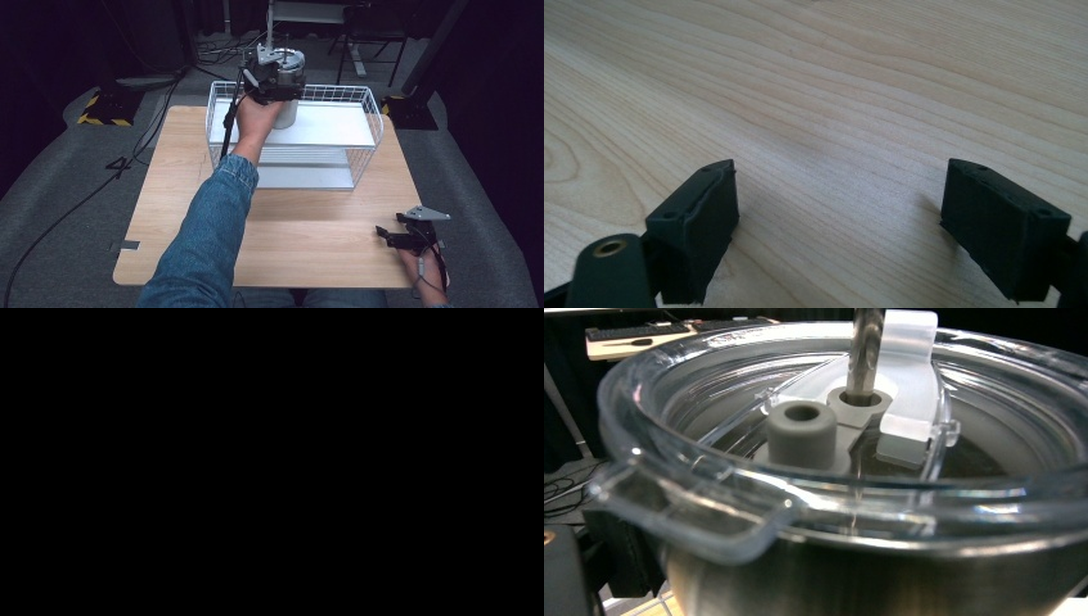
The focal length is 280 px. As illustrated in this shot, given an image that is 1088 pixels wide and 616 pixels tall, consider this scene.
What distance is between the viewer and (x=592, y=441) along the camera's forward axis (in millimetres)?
1645

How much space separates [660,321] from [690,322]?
0.158 m

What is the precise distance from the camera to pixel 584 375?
1.483 meters

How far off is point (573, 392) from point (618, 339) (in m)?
0.554

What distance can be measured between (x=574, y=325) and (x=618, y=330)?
0.256 m

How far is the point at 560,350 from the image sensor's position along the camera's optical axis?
54.62 inches

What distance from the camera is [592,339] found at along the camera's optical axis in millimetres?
1181

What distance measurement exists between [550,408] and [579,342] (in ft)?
1.349

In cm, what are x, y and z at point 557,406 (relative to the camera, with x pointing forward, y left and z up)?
(151.1, 141.4, 30.7)

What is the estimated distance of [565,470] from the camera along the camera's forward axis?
1.618 m

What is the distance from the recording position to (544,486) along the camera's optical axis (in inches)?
59.49

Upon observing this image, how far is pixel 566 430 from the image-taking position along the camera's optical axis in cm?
158.5

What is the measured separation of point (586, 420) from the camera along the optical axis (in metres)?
1.580

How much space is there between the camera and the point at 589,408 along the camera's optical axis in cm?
156.3

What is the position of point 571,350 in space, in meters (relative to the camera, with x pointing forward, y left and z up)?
(1.404, 1.241, 0.571)

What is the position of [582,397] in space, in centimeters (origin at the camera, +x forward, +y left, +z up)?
(152.5, 128.7, 36.0)
